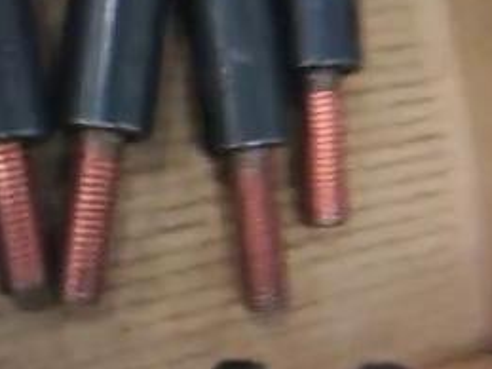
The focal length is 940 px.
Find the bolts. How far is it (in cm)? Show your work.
Position in the image: (122, 12)
Opposite edges: (59, 89), (157, 98)
Apparent span = sqrt((157 - 59)**2 + (98 - 89)**2) = 98 px
Physical span ~ 2.0 cm
Distance from the camera = focal length * physical span / apparent span = 940 * 2.0 / 98 = 19.2 cm
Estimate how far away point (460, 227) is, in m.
0.231
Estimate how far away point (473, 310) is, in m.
0.233
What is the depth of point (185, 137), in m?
0.210
